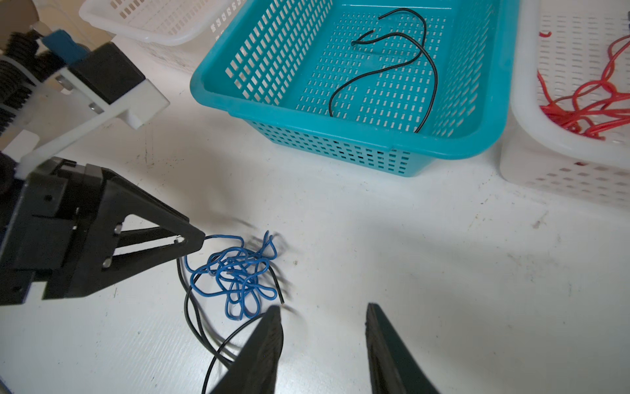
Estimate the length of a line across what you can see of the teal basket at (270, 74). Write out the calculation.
Physical size ≈ 26.0 cm
Opposite edges: (190, 88), (509, 88)
Size in the image = 509 − 190 = 319 px
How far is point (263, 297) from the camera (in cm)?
22.5
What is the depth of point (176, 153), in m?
0.33
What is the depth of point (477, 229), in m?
0.21
